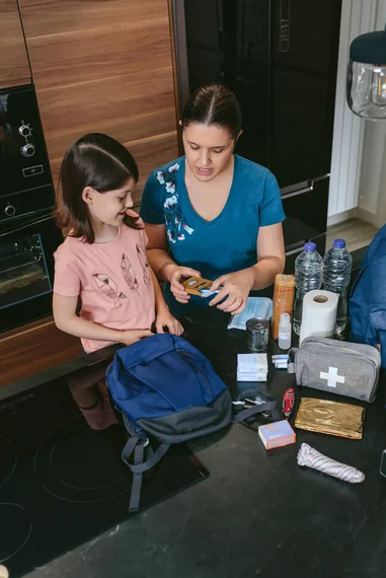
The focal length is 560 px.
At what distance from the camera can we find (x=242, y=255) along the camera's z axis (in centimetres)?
178

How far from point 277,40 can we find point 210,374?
6.37 feet

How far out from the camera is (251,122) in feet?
9.05

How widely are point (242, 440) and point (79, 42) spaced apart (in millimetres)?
1738

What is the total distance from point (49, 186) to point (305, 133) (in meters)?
1.38

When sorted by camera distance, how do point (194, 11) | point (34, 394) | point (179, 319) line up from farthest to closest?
point (194, 11) → point (179, 319) → point (34, 394)

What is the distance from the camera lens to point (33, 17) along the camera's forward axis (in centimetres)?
206

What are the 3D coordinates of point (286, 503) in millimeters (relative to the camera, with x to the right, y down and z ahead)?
(171, 393, 1023)

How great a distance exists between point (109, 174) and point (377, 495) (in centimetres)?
91

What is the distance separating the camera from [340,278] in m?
1.55

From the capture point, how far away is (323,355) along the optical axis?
123 cm

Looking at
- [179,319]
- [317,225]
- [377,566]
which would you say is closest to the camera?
[377,566]

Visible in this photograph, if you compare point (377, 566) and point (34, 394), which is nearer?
point (377, 566)

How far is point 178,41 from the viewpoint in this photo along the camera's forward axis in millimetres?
2420

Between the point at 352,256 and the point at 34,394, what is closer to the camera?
the point at 34,394

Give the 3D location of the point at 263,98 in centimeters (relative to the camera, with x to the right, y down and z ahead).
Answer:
(35, -92, 272)

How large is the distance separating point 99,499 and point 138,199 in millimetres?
1765

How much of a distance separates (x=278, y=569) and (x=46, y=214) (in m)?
1.84

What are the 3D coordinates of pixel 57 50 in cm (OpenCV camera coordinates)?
(-52, -92, 216)

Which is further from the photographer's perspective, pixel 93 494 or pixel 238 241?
pixel 238 241

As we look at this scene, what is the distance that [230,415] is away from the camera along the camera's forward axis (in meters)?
1.19

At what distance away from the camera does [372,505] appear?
1.01 metres

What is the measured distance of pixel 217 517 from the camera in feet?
3.30
